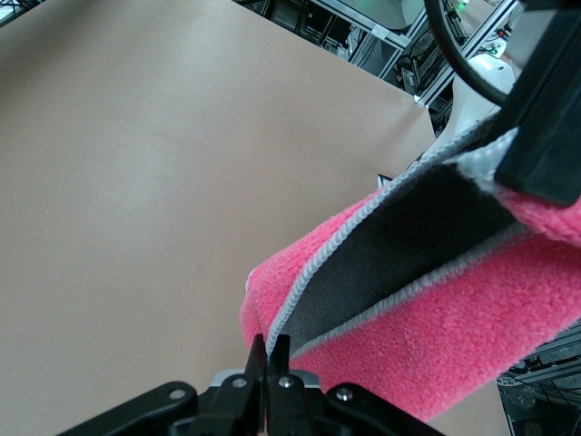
Question: Camera distance of the towel at (426, 300), in millimetres?
Answer: 141 millimetres

Question: From the camera's point of view, is the spot at pixel (406, 116) more than 600 millimetres away? Answer yes or no.
Answer: Yes

Question: Relative to the camera, is the spot at pixel (255, 354) nearer than the spot at pixel (42, 285)? Answer yes or no.
Answer: Yes

Question: Depth reading at the spot at pixel (128, 411), in millimetres?
Answer: 100 millimetres

Question: The spot at pixel (170, 390) — depth, in millimetres?
Answer: 109 millimetres

Question: Work out how far the spot at pixel (49, 81) is from the camera's viewpoint. Answer in millimetres.
Answer: 714 millimetres

Question: Depth to the spot at pixel (30, 320), please. Answer in millimetres.
Answer: 468 millimetres

